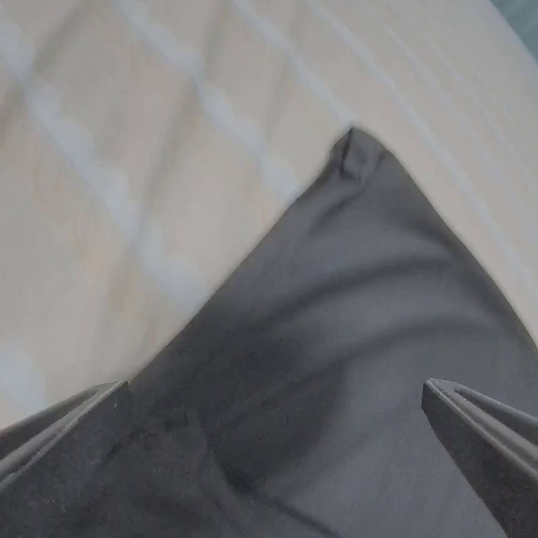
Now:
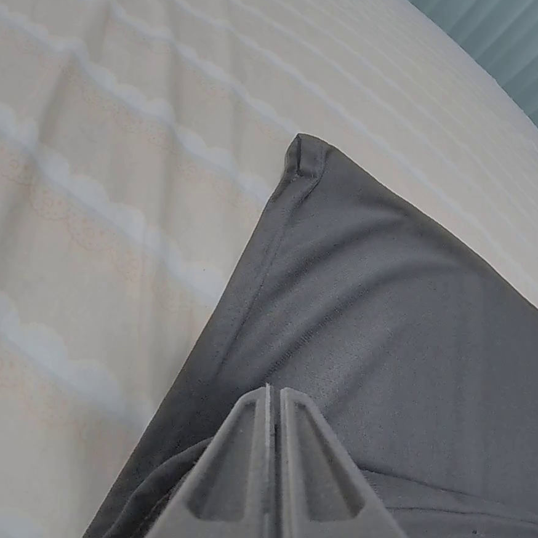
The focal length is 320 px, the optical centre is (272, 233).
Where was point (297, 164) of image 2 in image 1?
[341, 161]
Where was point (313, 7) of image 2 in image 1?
out of view
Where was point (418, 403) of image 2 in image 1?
[403, 485]
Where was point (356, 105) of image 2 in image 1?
[428, 109]
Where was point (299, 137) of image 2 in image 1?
[352, 128]
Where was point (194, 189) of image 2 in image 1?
[203, 163]
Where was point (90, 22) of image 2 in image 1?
out of view
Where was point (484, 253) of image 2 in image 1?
[527, 315]
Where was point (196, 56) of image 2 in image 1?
[252, 9]
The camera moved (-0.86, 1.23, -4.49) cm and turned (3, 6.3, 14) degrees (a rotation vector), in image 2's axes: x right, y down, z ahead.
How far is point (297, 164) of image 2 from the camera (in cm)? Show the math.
In image 1: (341, 161)
Lens distortion: small
Without the rotation = (341, 161) rotated by (-3, -6.3, -14) degrees = (288, 169)
Parallax in x = 288 - 297 = -9 px, too small to triangulate
Estimated depth ≈ 23.5 cm
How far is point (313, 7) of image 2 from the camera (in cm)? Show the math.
In image 1: out of view, so can't triangulate
Estimated depth ≈ 43.1 cm
